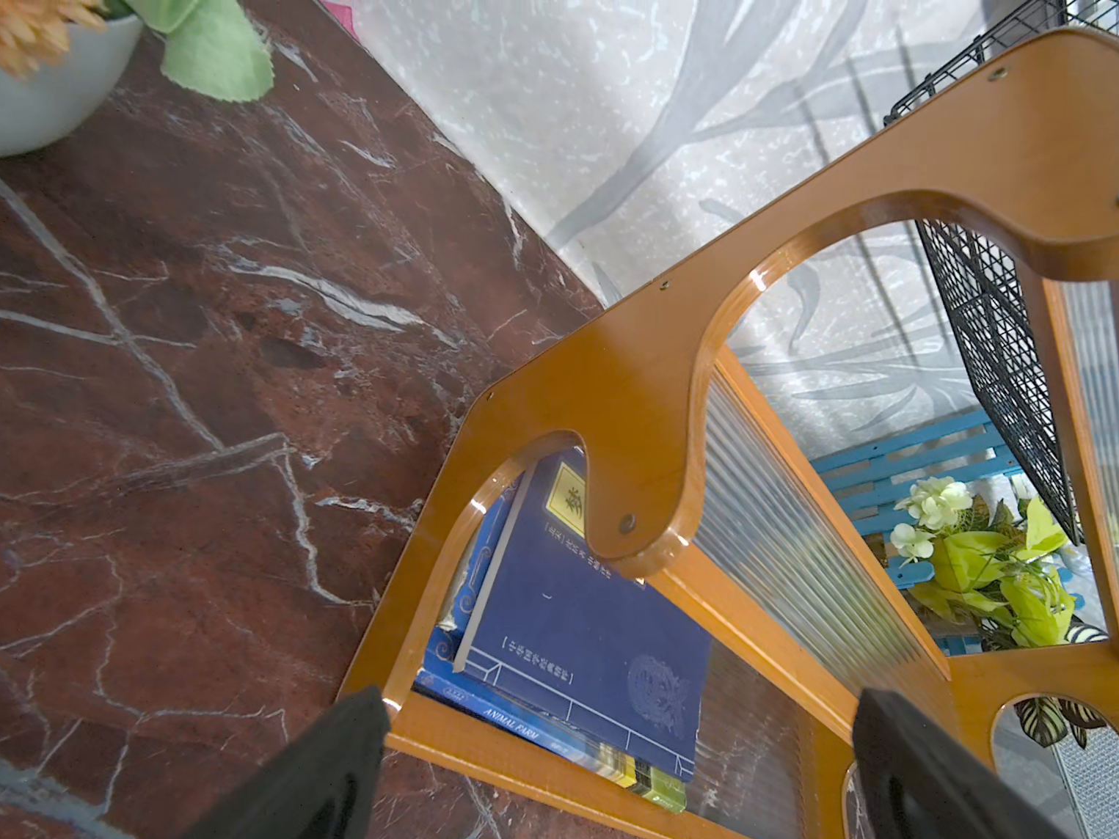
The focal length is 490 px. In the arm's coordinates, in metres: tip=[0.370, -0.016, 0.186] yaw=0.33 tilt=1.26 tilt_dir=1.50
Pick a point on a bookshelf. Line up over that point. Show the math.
Bookshelf: at (1084, 108)
Spot straight below the gripper: (266, 756)
Gap right in the picture ≈ 0.044 m
Gap up in the picture ≈ 0.129 m
Picture right, in the arm's axes = (cos(yaw), sin(yaw)) = (cos(0.33), sin(0.33)) = (0.946, 0.324)
Picture up, in the arm's axes = (-sin(yaw), cos(yaw)) = (-0.324, 0.946)
Move = gap right × picture right + gap up × picture up = 0.044 × (0.946, 0.324) + 0.129 × (-0.324, 0.946) = (0.000, 0.136) m
Target = tip + move = (0.370, -0.016) + (0.000, 0.136) = (0.370, 0.120) m
Length of the move = √(0.000² + 0.136²) = 0.136 m
Lined up already (within 0.02 m)? 0.136 ≥ 0.02, so no
